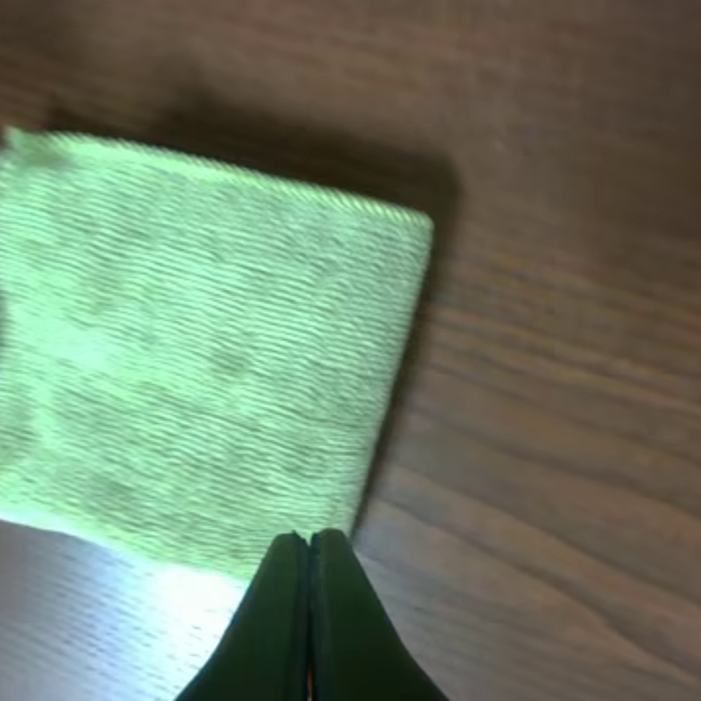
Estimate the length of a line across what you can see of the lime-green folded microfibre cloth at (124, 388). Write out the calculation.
Real span ≈ 12.0 cm
Endpoints: (88, 540), (181, 154)
Span in pixels = √((181 - 88)² + (540 - 154)²) = 397 px
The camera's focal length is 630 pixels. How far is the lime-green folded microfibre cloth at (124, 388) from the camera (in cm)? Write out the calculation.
Distance = focal length × real span / span in pixels = 630 × 12.0 / 397 = 19.0 cm
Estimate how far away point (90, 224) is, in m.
0.18
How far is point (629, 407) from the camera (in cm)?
18.9
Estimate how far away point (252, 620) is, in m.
0.07
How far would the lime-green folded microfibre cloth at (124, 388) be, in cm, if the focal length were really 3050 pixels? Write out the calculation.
Distance = focal length × real span / span in pixels = 3050 × 12.0 / 397 = 92.2 cm
